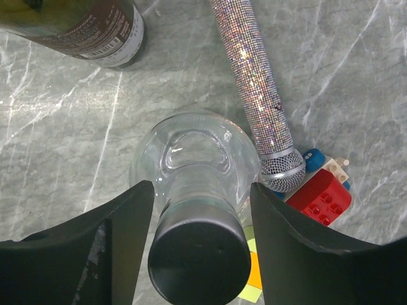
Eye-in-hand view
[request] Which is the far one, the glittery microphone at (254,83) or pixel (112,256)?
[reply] The glittery microphone at (254,83), it's more distant.
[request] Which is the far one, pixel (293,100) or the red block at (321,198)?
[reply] Pixel (293,100), it's more distant.
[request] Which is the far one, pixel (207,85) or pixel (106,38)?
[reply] Pixel (207,85), it's more distant.
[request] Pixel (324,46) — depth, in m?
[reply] About 0.309 m.
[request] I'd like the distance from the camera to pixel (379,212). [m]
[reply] The camera is 0.348 m from pixel (379,212).
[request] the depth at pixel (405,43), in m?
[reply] 0.312 m.
